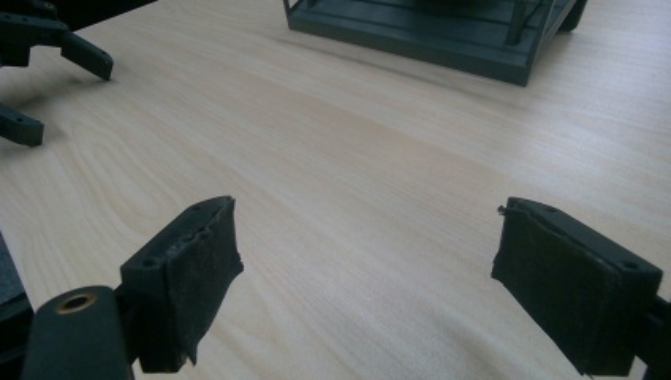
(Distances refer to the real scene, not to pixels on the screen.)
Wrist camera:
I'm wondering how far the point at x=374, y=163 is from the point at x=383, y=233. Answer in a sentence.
The 3D distance between the point at x=383, y=233 and the point at x=374, y=163 comes to 4.7 cm.

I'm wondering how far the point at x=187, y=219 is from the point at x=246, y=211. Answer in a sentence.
The 3D distance between the point at x=246, y=211 and the point at x=187, y=219 comes to 9.7 cm.

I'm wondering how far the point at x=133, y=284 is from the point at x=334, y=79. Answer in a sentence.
The 3D distance between the point at x=334, y=79 and the point at x=133, y=284 comes to 22.5 cm.

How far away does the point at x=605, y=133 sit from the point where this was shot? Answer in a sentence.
The point at x=605, y=133 appears at a camera distance of 18.3 cm.

